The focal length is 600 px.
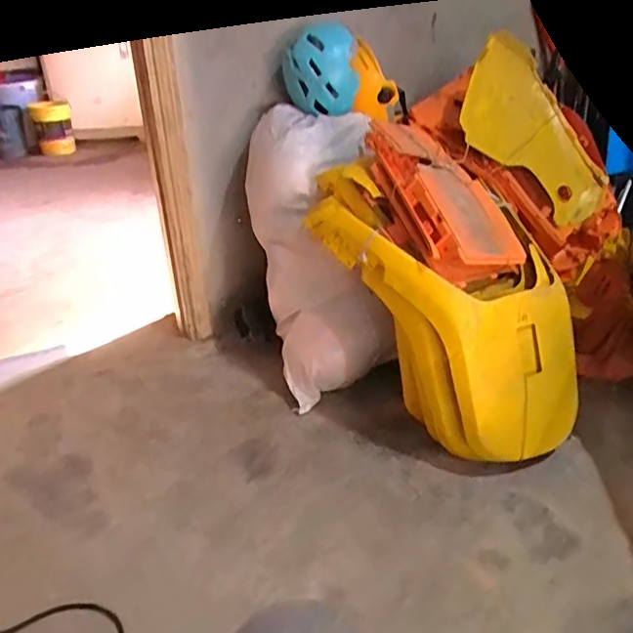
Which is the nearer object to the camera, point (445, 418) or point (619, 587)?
point (619, 587)

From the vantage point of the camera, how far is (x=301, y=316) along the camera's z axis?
5.365ft

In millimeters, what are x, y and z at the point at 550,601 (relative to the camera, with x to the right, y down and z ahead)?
(401, 489, 1027)

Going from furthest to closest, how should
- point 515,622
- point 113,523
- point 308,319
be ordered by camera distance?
point 308,319 → point 113,523 → point 515,622

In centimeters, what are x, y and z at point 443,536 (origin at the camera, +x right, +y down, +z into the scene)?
(24.1, 41.9, 113.8)

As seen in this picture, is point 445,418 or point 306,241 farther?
point 306,241

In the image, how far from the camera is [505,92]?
1691 millimetres

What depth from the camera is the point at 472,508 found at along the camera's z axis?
47.54 inches

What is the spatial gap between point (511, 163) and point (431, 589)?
114.7 centimetres

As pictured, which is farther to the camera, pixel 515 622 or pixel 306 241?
pixel 306 241

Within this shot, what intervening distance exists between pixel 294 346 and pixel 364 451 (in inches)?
15.90

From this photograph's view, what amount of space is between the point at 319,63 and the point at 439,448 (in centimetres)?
106.4

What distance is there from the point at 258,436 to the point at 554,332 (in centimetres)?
71.8

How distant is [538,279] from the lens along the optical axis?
1.30 meters

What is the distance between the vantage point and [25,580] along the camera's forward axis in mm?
1106

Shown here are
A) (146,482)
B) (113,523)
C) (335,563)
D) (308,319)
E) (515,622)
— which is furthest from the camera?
(308,319)

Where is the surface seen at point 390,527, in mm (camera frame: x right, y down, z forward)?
(145, 415, 1174)

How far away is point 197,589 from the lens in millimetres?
1085

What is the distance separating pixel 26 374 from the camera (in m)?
1.83

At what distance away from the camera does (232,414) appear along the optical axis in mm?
1691

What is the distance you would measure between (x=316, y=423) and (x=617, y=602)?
2.343 feet

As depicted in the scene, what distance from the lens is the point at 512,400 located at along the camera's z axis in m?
1.25

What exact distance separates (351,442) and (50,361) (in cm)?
105.4
